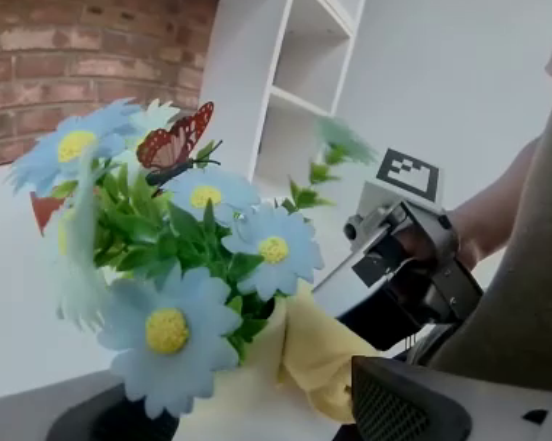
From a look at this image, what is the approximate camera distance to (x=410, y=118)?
2.480ft

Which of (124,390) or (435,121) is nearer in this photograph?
(124,390)

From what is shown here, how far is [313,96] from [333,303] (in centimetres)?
66.0

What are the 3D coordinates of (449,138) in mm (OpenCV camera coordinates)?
(634, -321, 685)

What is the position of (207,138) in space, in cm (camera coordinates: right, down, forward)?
(-17.5, -21.4, 54.4)

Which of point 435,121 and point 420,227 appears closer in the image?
point 420,227

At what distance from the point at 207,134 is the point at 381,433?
611mm

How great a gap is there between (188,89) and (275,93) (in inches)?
12.45

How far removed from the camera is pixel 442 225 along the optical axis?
14.2 centimetres

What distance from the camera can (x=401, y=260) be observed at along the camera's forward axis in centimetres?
15.1

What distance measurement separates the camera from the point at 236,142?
0.482m

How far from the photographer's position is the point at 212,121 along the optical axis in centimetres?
52.0

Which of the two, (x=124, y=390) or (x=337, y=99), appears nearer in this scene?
(x=124, y=390)

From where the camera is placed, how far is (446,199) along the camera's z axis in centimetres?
73.0

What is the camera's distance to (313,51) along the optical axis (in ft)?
1.977

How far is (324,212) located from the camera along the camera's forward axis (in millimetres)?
606

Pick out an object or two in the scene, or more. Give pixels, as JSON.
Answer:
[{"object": "yellow cloth", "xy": [324, 353]}]

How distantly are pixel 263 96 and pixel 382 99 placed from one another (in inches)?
25.19
